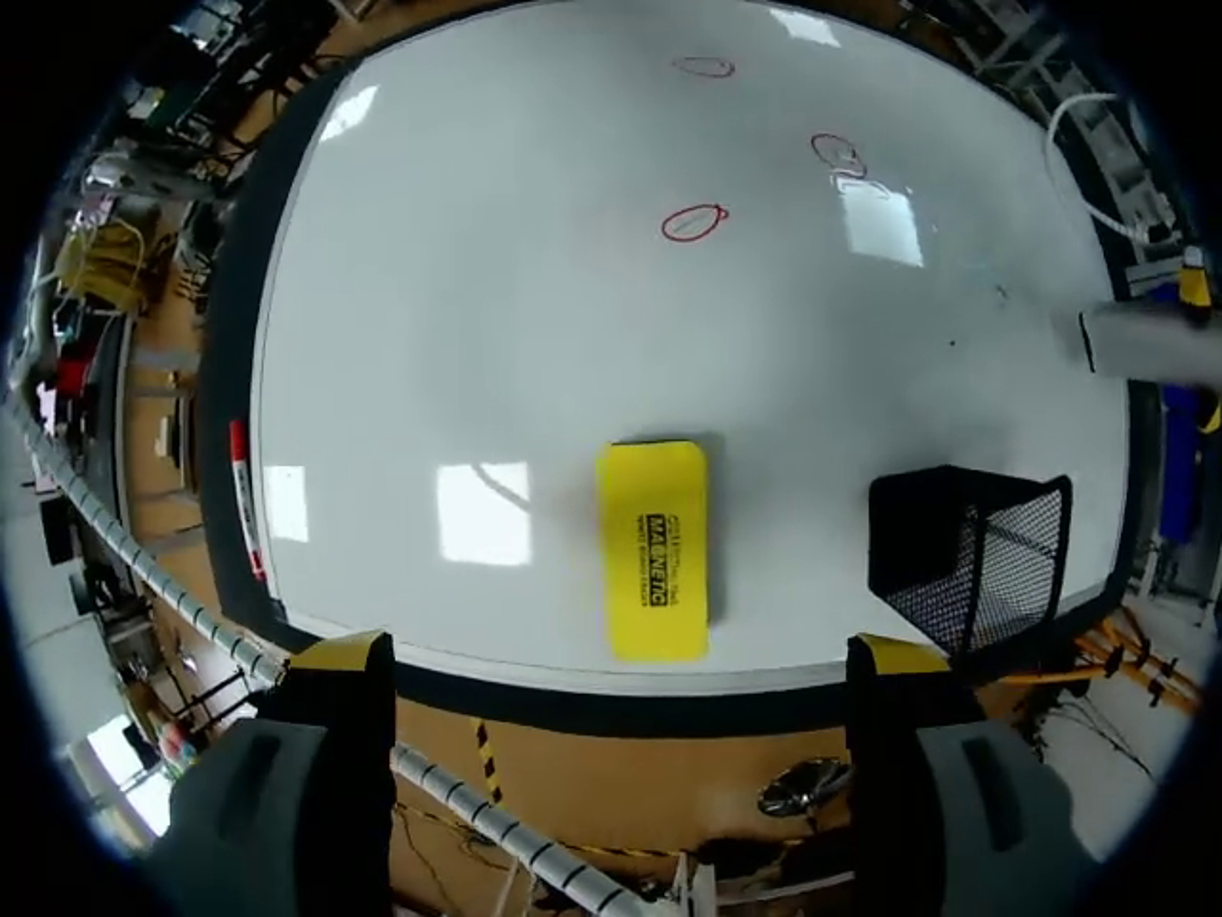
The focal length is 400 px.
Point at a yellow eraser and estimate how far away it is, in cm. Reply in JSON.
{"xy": [652, 482], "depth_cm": 18.1}
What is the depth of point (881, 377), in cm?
19.0
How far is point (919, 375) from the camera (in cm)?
18.7
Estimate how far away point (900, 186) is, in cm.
17.3
